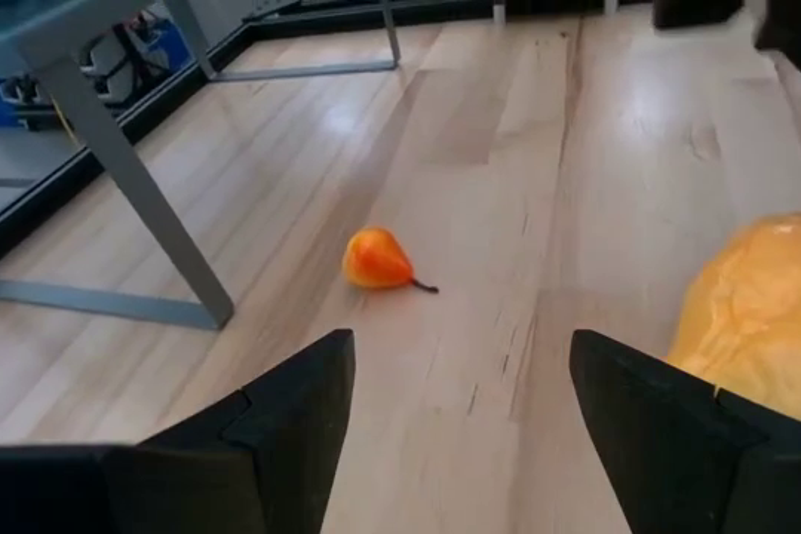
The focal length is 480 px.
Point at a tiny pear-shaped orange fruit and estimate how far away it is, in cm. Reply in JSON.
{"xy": [377, 266], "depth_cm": 24.3}
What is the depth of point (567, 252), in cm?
25.2
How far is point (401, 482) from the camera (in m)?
0.184
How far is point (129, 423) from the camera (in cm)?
22.7
